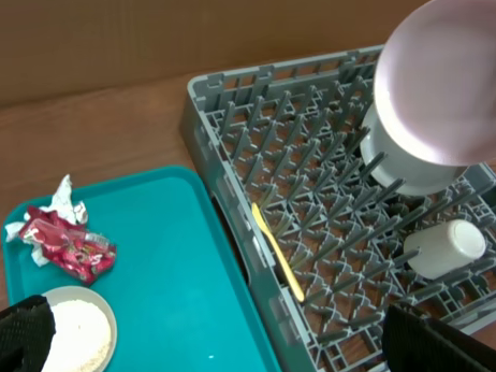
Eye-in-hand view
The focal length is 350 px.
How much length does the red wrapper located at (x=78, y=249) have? 11.8 cm
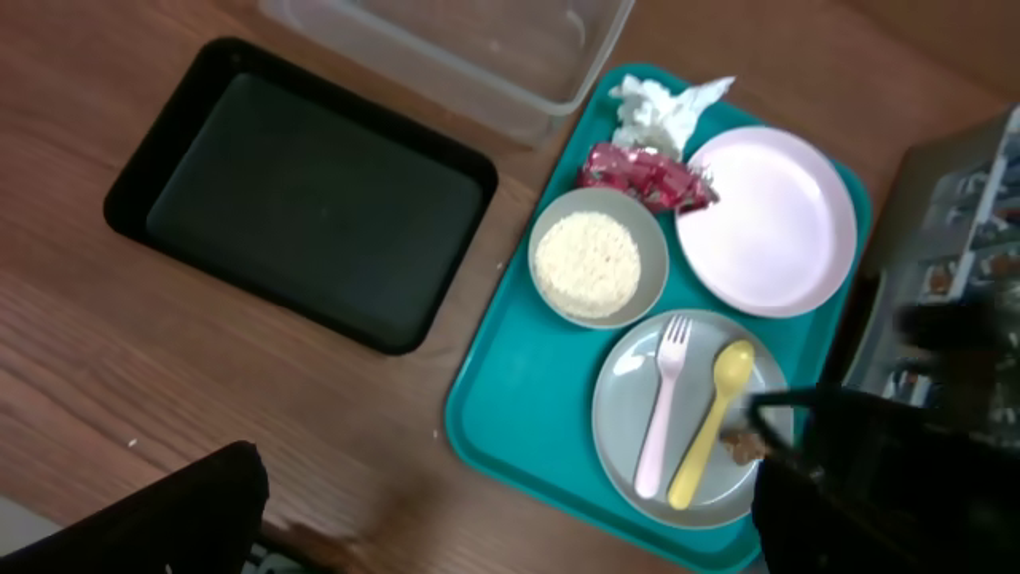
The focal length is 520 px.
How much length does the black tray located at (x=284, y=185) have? 27.2 cm
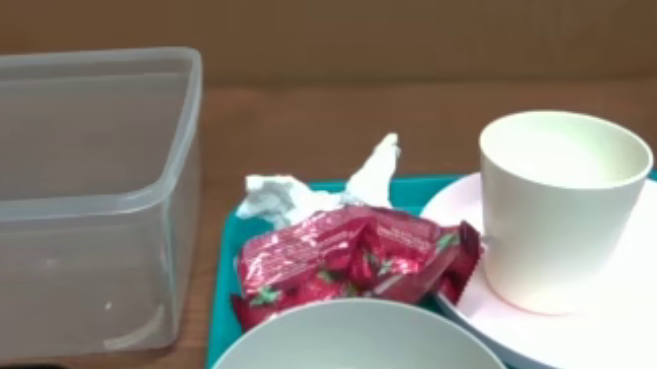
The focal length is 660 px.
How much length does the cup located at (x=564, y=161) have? 10.1 cm
